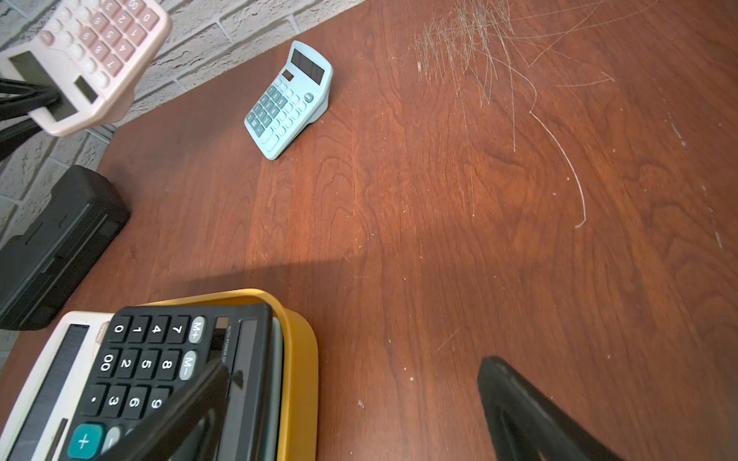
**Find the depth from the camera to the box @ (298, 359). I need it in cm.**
That's 18.9 centimetres.

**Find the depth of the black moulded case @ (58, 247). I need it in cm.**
That's 38.5 centimetres.

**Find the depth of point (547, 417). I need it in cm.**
That's 7.4 centimetres.

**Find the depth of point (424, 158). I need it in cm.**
That's 28.4 centimetres.

